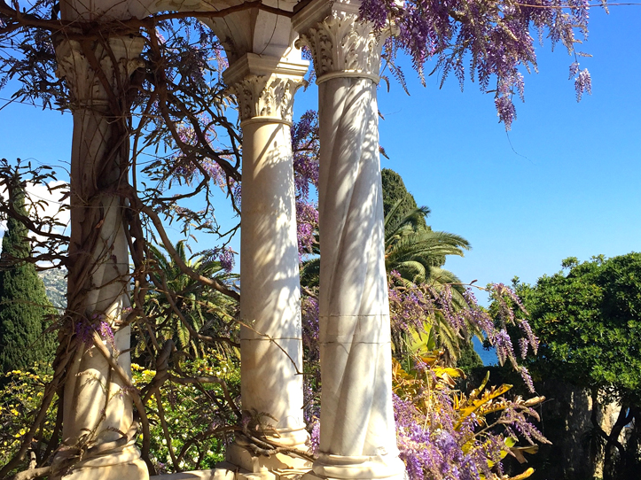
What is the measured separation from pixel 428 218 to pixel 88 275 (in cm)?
2446

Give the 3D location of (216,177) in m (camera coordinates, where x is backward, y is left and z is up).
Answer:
(-5.03, 0.79, 0.48)

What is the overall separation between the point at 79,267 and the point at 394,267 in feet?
49.6

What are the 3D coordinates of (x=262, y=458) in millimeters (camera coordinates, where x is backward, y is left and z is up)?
(-3863, 337, -1279)

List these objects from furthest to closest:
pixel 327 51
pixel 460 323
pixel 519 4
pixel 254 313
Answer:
pixel 460 323, pixel 254 313, pixel 327 51, pixel 519 4

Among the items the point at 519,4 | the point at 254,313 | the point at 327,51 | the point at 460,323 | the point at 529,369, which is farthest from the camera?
the point at 529,369

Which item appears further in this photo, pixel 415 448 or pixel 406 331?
pixel 406 331

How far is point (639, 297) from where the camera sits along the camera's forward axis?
1837 centimetres

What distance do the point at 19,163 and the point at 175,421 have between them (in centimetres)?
445

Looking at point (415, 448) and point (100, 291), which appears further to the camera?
point (415, 448)

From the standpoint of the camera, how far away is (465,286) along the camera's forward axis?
203 inches

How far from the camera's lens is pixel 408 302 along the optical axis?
532 centimetres

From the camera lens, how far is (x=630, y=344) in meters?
17.8

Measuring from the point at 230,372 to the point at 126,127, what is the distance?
18.4 ft

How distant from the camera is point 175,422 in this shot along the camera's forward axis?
23.6ft

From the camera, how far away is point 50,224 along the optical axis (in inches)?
145

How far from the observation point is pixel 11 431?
12.8ft

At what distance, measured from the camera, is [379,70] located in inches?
136

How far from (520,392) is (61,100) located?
18.8 metres

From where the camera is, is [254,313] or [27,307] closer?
[254,313]

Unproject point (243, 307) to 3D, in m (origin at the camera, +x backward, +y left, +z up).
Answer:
(-4.09, 0.48, -0.42)

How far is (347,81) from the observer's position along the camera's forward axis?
10.9ft

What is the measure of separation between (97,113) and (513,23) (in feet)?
7.33
